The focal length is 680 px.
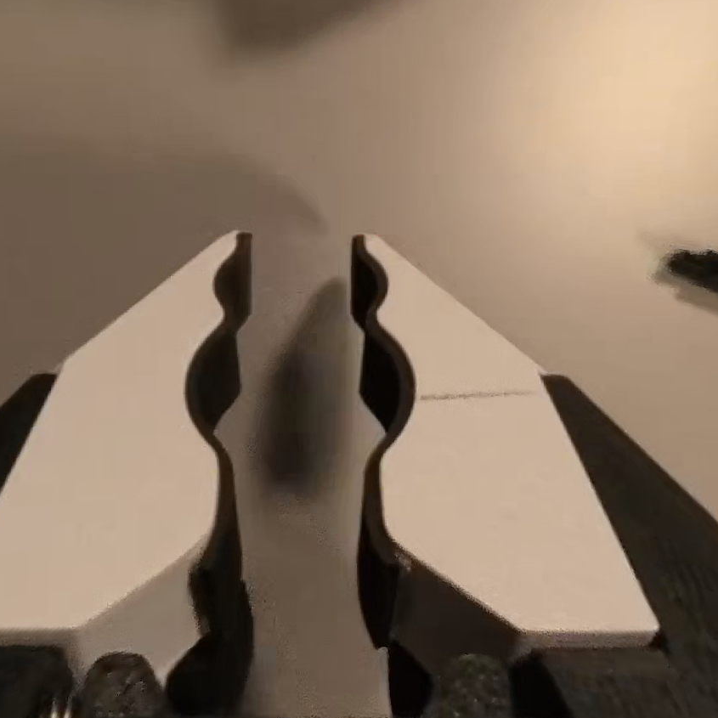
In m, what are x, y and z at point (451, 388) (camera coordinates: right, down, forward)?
(0.012, 0.004, 0.095)

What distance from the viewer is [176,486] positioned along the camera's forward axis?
0.078 meters

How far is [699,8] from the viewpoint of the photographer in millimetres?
173

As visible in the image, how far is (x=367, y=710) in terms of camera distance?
0.494 feet

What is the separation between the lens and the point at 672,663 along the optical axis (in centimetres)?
6.7

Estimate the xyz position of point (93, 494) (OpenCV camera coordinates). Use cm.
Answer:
(-3.0, 1.5, 7.7)

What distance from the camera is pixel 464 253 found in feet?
0.536

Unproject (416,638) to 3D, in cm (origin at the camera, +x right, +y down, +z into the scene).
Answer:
(0.6, 2.9, 7.6)

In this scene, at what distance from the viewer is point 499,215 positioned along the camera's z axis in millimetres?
165

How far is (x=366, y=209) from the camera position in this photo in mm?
164

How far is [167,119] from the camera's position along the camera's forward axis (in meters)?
0.164

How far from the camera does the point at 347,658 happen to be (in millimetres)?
152
